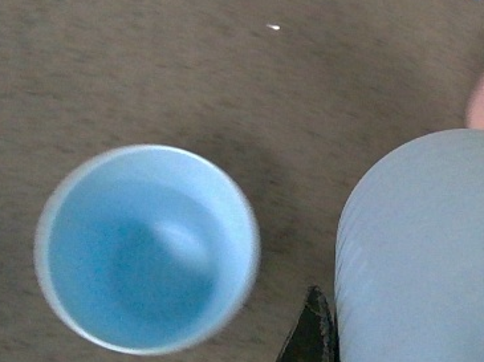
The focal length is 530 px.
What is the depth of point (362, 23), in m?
0.343
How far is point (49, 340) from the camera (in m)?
0.242
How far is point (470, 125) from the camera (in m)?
0.330
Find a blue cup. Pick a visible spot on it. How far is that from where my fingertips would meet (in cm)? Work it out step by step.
Where the fingertips would meet: pixel (334, 300), depth ≈ 10.0 cm
Blue cup: pixel (147, 248), depth ≈ 25.6 cm
Forward = object depth - fingertip depth = 25.6 - 10.0 = 15.6 cm
Right of the fingertips ≈ -7.8 cm
Down from the fingertips ≈ 1.0 cm
Total distance = √(forward² + right² + down²) = √(15.6² + (-7.8)² + 1.0²) = 17.5 cm
